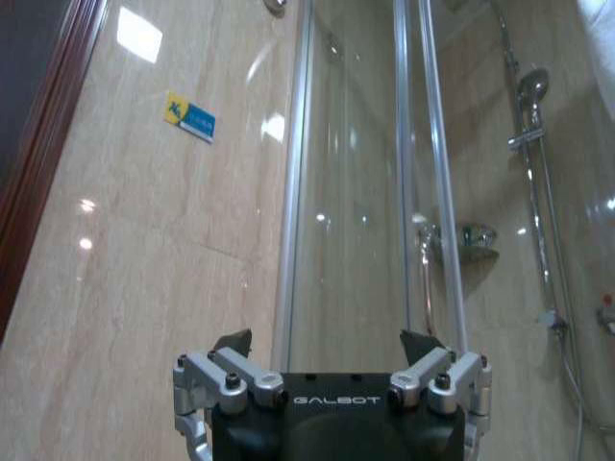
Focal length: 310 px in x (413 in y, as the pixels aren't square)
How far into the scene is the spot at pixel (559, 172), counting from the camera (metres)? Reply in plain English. Seen from the camera, the spot at pixel (559, 172) lies at a depth of 1.108 metres.
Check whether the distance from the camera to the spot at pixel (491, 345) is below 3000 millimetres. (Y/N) Y
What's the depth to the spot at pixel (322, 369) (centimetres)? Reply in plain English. The spot at pixel (322, 369) is at a depth of 66.2 centimetres.
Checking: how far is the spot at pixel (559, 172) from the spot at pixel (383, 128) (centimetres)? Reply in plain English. distance from the spot at pixel (559, 172) to the spot at pixel (383, 128) is roughly 84.9 centimetres
